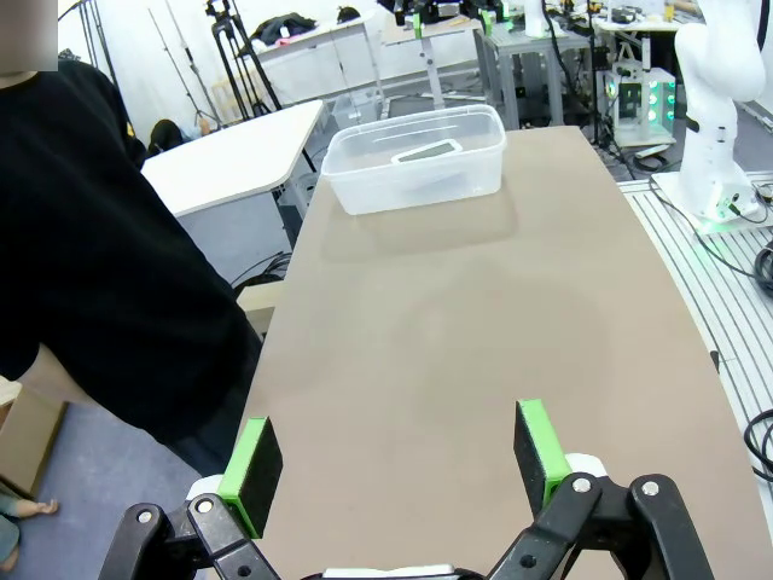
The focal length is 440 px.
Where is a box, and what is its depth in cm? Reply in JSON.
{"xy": [399, 148], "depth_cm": 89.0}
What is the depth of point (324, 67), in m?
3.809
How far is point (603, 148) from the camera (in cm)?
234.6
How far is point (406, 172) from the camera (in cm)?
71.9
